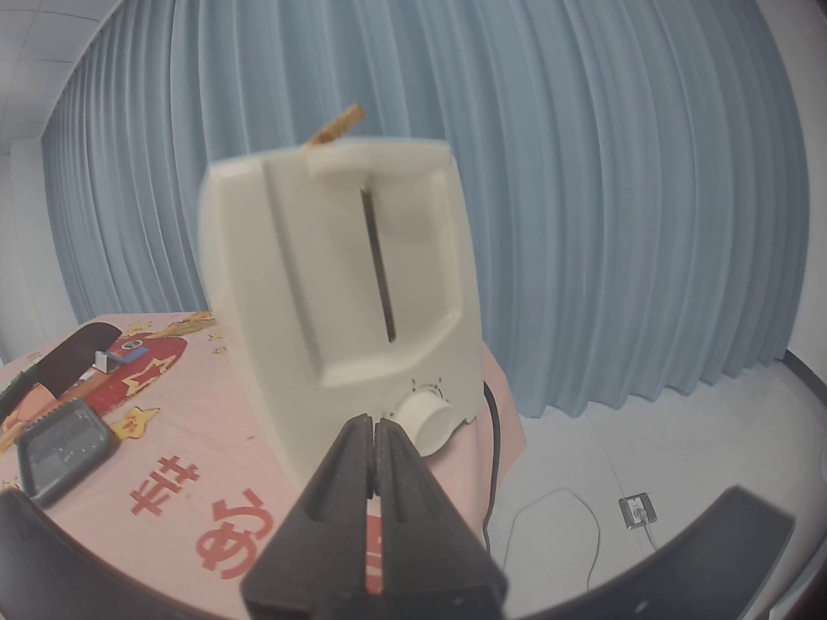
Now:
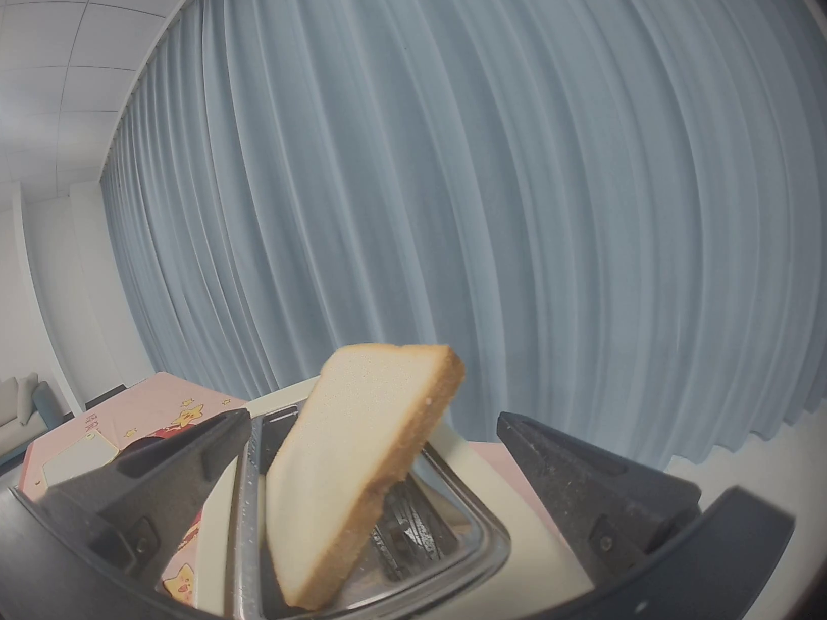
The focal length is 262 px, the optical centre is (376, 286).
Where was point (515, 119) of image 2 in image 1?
[448, 94]
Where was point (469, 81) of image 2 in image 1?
[413, 60]
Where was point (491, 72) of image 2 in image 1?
[433, 55]
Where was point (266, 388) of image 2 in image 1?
hidden
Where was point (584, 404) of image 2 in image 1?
[502, 343]
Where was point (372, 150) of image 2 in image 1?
[324, 110]
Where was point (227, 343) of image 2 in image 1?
[166, 301]
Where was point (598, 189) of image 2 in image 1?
[511, 154]
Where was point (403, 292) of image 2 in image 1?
hidden
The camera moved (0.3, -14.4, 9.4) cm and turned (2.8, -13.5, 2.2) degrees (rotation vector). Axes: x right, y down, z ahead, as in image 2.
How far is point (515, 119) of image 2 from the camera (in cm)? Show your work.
In image 1: (448, 94)
Lens distortion: too large to triangulate
Depth by eye: about 53.3 cm
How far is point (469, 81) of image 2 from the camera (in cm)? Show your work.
In image 1: (413, 60)
Lens distortion: too large to triangulate
Depth by eye: about 53.4 cm
